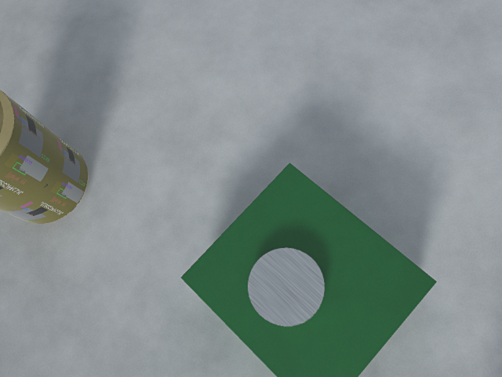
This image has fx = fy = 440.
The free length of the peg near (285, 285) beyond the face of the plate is 11 mm.
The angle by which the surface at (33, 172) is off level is 90 deg.
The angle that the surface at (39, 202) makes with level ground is 90 deg.
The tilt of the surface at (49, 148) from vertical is 0 deg.
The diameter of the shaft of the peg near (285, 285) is 46 mm.
